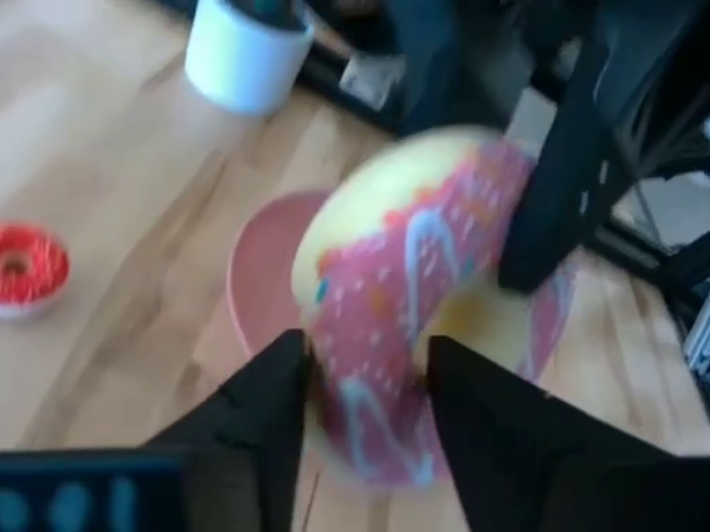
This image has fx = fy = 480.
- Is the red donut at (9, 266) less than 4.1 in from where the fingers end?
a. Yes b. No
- b
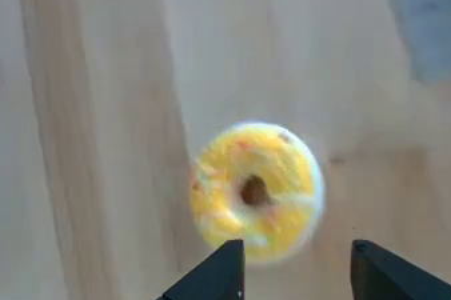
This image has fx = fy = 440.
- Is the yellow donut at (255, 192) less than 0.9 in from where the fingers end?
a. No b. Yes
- a
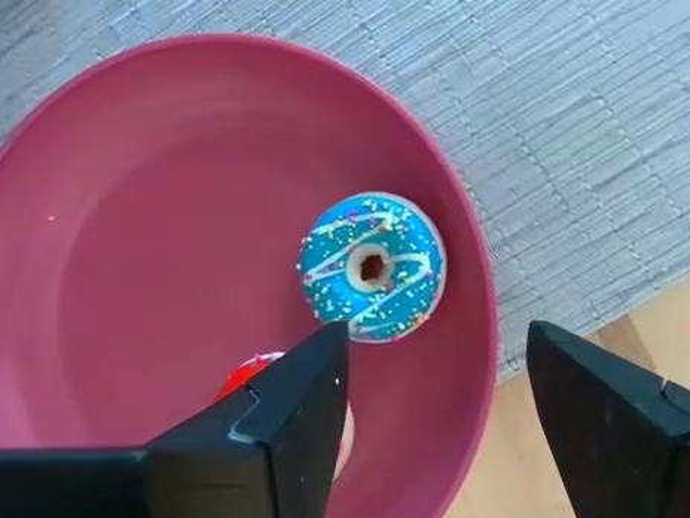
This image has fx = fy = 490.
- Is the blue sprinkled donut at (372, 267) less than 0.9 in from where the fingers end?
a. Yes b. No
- b
